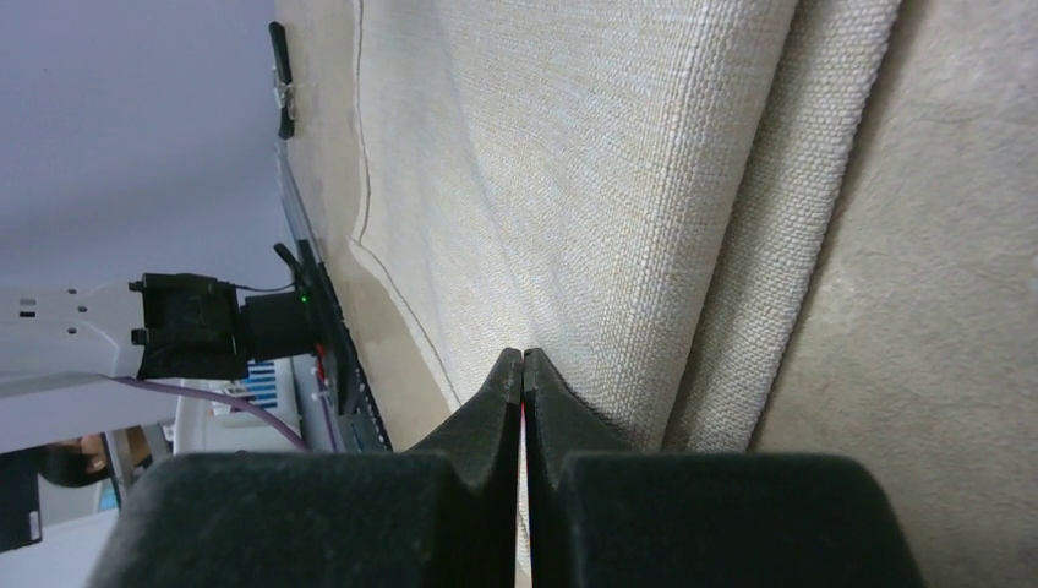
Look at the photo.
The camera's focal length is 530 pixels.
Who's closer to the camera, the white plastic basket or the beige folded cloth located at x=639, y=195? The beige folded cloth.
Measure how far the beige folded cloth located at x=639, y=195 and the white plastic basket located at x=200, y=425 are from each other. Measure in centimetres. 84.7cm.
